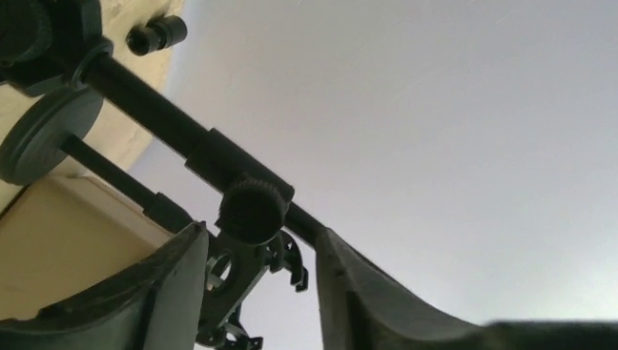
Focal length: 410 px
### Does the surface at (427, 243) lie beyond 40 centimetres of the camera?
Yes

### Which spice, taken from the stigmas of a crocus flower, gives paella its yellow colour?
Saffron

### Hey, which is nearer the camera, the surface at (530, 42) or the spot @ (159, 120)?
The spot @ (159, 120)

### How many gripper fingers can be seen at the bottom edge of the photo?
Two

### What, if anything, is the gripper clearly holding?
Nothing that can be clearly seen

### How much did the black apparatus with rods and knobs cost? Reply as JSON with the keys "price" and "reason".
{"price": null, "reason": "The photo doesn't show what it cost, so I can't tell."}

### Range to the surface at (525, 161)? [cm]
41 centimetres

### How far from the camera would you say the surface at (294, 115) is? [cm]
59 centimetres

